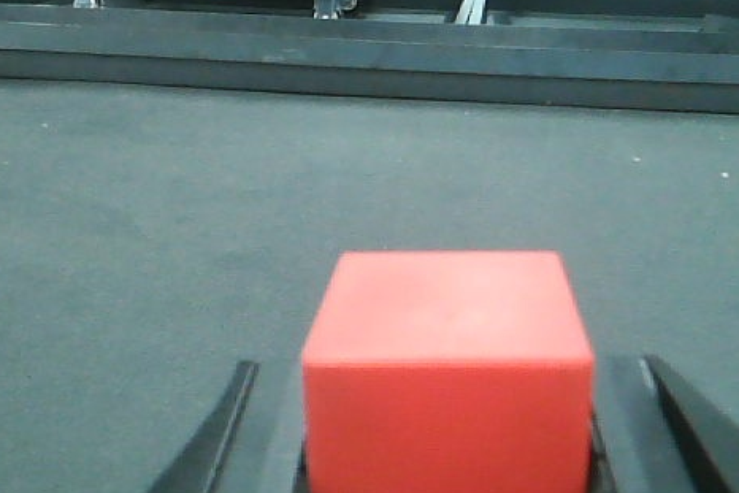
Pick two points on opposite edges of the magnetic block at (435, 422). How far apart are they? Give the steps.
True size ≈ 3.3 cm
Opposite edges: (305, 422), (592, 422)
Size in the image = 592 - 305 = 287 px
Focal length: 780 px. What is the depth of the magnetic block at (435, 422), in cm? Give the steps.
Depth = focal length * true size / size in the image = 780 * 3.3 / 287 = 9.0 cm
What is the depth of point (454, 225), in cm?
73.0
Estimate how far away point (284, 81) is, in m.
1.064
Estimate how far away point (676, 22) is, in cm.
176.9
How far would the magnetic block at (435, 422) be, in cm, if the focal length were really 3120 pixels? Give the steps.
Depth = focal length * true size / size in the image = 3120 * 3.3 / 287 = 35.9 cm
